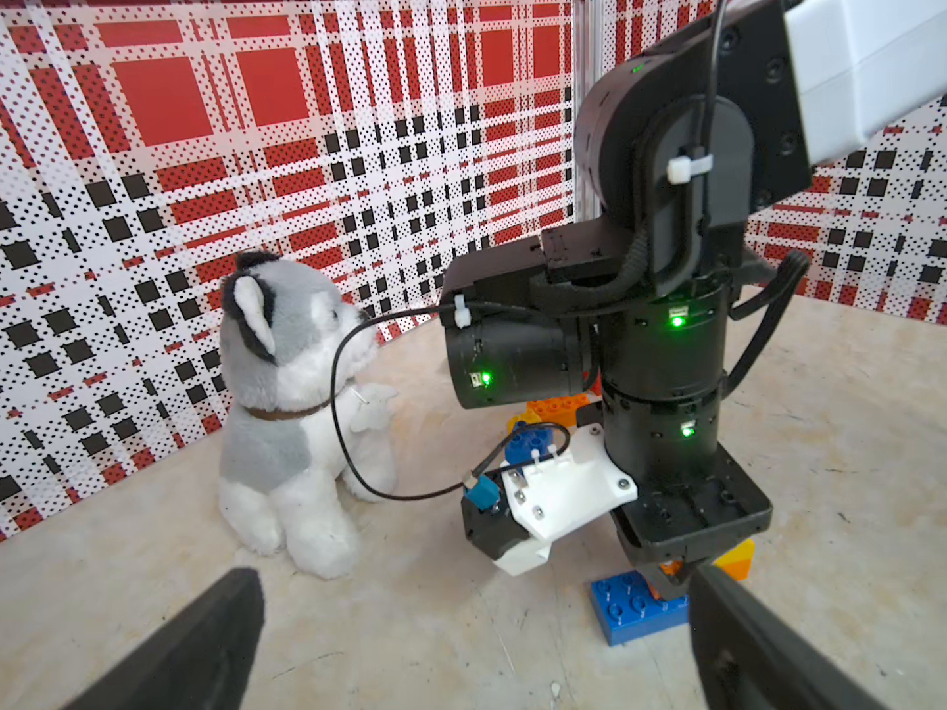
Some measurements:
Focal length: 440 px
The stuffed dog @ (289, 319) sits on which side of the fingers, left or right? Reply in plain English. With respect to the fingers, the stuffed dog is located on the left.
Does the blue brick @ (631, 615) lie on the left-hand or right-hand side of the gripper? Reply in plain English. In this image, the blue brick @ (631, 615) sits on the gripper's right.
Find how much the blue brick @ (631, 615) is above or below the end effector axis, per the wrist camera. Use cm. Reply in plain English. In the eye-in-hand camera, the up/down gap between the gripper's aim and the blue brick @ (631, 615) is 19.4 cm down.
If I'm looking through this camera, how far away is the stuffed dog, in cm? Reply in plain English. The camera is separated from the stuffed dog by 30.9 cm.
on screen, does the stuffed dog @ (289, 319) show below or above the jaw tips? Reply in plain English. In the picture, the stuffed dog @ (289, 319) is above the jaw tips.
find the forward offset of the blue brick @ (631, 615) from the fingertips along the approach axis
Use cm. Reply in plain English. Measured along the approach axis, the fingertips are short of the blue brick @ (631, 615) by 11.9 cm.
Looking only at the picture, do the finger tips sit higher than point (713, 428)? No.
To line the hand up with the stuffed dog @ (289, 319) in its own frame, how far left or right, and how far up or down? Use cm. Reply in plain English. The in-plane displacement from the gripper axis to the stuffed dog @ (289, 319) amounts to 12.5 cm left and 4.1 cm down.
